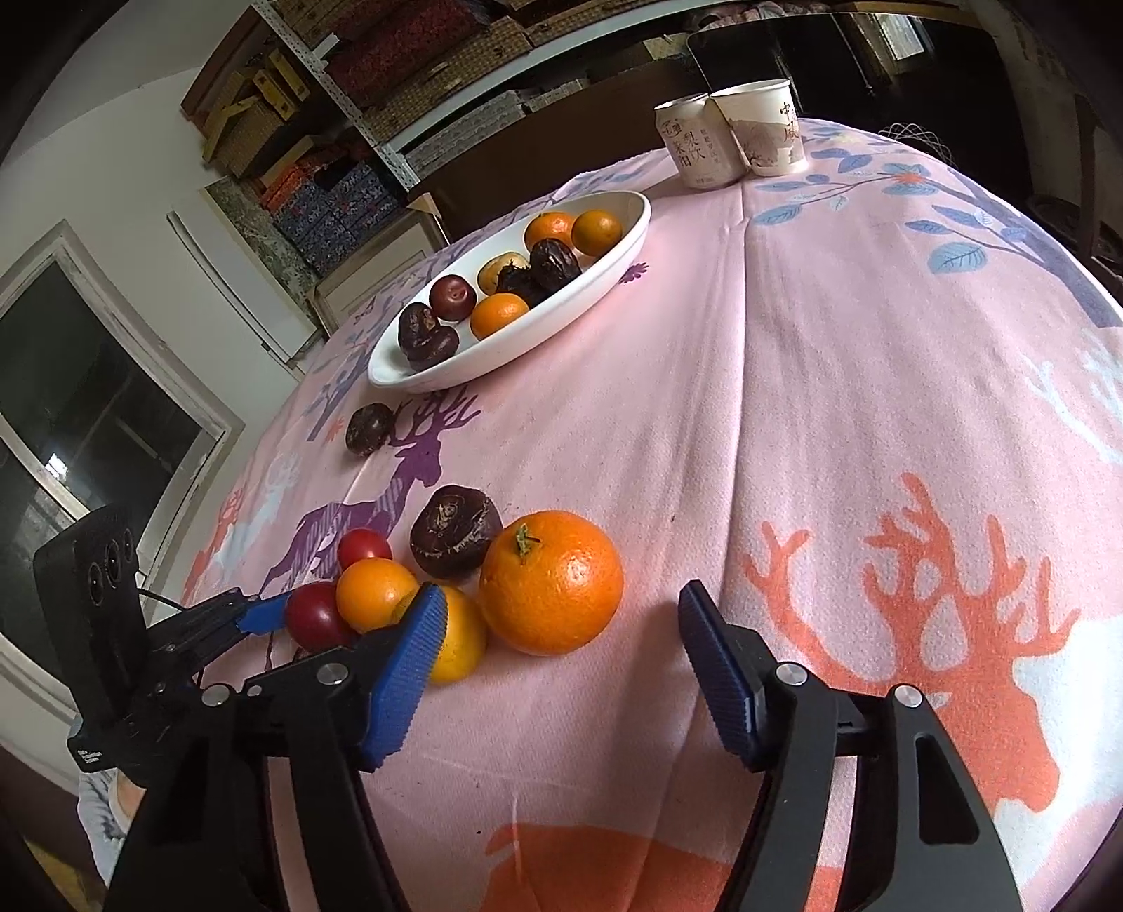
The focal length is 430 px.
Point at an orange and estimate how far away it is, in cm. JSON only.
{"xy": [552, 574], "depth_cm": 11.4}
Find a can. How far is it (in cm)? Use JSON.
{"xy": [692, 125], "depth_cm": 26.2}
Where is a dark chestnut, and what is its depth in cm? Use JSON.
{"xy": [457, 524], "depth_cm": 16.8}
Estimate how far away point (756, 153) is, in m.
0.260
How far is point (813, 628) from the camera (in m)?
0.097
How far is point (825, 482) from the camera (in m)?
0.120
